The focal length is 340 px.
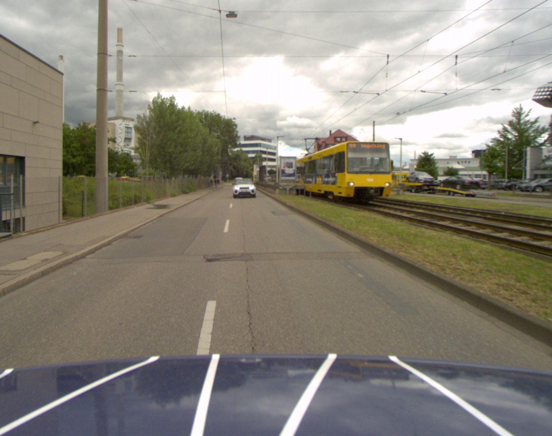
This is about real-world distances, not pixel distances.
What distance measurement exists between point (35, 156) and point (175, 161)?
1796 cm

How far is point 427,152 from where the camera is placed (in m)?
54.8

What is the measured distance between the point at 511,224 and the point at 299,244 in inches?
411

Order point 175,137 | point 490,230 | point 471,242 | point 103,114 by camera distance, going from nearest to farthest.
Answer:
point 471,242
point 490,230
point 103,114
point 175,137

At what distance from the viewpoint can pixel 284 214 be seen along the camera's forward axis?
56.6ft

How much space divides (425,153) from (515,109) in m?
22.7

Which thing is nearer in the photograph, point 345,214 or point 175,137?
point 345,214

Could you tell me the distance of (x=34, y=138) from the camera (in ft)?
47.0

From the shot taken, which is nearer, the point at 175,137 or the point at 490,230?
the point at 490,230

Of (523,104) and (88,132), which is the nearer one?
(523,104)

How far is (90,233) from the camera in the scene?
390 inches

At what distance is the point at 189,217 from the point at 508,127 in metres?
67.7

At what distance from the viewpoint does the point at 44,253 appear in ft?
23.9

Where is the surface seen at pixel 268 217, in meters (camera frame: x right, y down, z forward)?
(-0.50, -0.06, 15.60)

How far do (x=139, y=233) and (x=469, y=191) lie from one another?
118 ft

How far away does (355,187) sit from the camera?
1979cm

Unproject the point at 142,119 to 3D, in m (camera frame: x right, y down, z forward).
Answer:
(-13.41, -9.76, 31.69)

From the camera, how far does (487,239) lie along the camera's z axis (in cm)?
1129

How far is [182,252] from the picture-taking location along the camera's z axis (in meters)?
7.98

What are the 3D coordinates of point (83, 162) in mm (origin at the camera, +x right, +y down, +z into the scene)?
(-43675, -12283, 70492)

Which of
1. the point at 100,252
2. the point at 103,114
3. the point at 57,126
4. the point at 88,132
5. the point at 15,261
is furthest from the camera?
the point at 88,132

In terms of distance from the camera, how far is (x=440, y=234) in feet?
37.8

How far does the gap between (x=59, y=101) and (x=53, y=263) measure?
14.2 m
